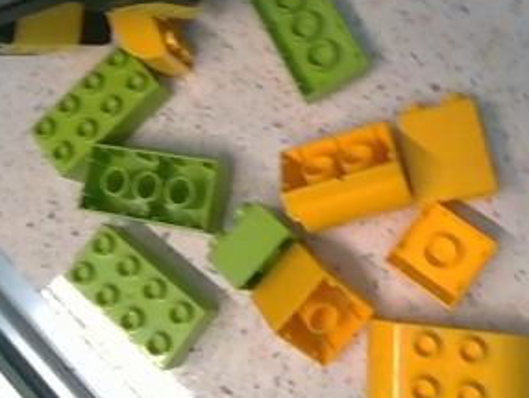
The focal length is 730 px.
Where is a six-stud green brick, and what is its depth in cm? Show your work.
Location: (115, 99)
Opposite edges: (51, 161), (145, 67)
Span in pixels = √((145 − 51)² + (161 − 67)²) = 133 px
Physical span ≈ 6.3 cm
Depth = focal length × physical span / span in pixels = 730 × 6.3 / 133 = 34.6 cm
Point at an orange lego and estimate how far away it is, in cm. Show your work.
Location: (341, 178)
Opposite edges: (283, 197), (398, 162)
Span in pixels = √((398 − 283)² + (197 − 162)²) = 120 px
Physical span ≈ 4.6 cm
Depth = focal length × physical span / span in pixels = 730 × 4.6 / 120 = 28.0 cm
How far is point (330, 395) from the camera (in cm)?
29.6
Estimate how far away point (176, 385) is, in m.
0.319
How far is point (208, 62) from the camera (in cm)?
34.9
